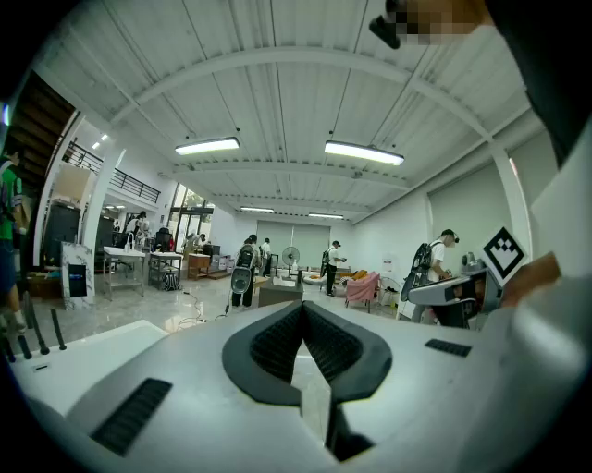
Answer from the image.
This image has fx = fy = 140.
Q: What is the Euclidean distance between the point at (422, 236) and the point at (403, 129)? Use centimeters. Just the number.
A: 216.1
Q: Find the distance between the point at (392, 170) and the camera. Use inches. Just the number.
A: 91.0
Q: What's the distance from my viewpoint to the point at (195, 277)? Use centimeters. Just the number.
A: 362.6
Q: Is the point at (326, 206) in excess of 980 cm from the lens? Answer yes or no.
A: no
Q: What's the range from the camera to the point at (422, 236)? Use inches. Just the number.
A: 94.5
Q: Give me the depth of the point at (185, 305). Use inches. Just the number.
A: 75.7
